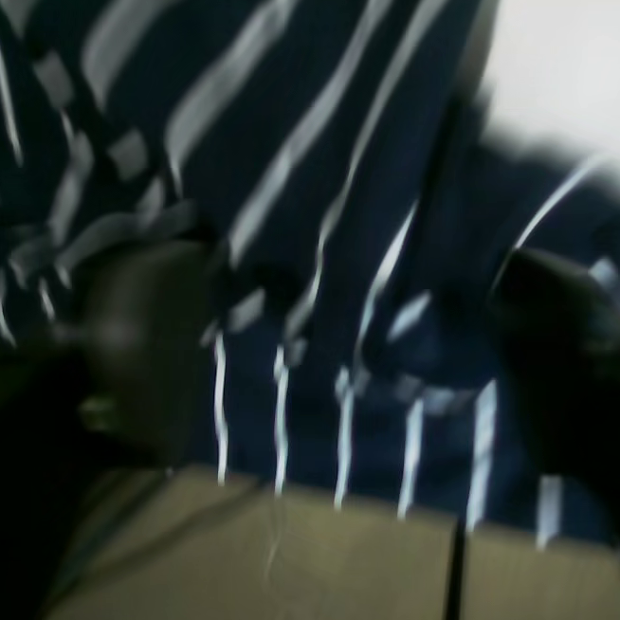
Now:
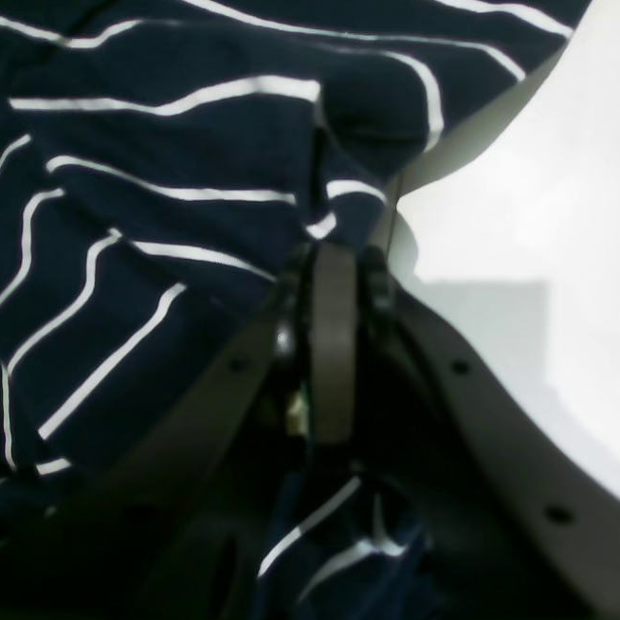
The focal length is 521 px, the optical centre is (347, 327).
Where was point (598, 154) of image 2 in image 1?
out of view
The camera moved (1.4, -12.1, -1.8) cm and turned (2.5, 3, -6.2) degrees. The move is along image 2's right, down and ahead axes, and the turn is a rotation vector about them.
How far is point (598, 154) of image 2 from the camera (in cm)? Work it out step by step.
Match in image 1: out of view, so can't triangulate
Estimated depth ≈ 15.5 cm
